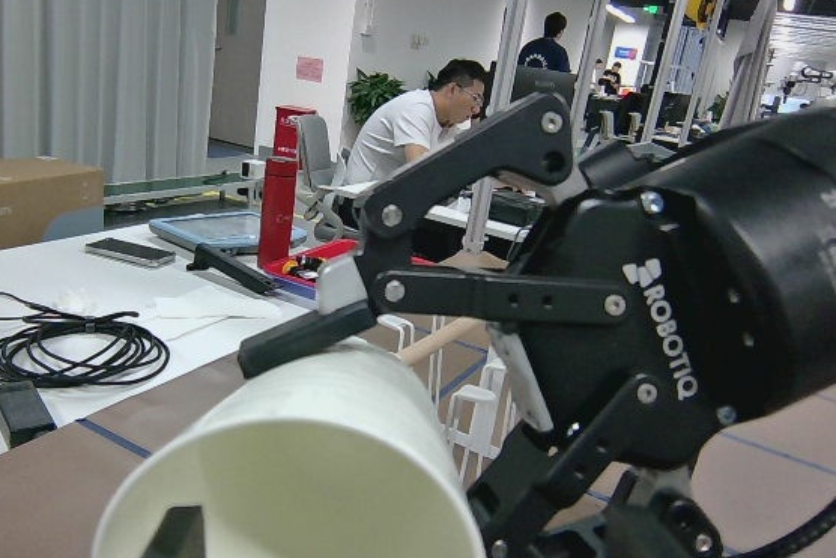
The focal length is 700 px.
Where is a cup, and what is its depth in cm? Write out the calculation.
Location: (319, 473)
Edge pixels: (121, 486), (460, 486)
Span in pixels = 460 − 121 = 339 px
Real span ≈ 7.0 cm
Distance from the camera = focal length × real span / span in pixels = 700 × 7.0 / 339 = 14.5 cm
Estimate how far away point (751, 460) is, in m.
0.767
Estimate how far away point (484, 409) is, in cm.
62.5
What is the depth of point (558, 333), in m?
0.187
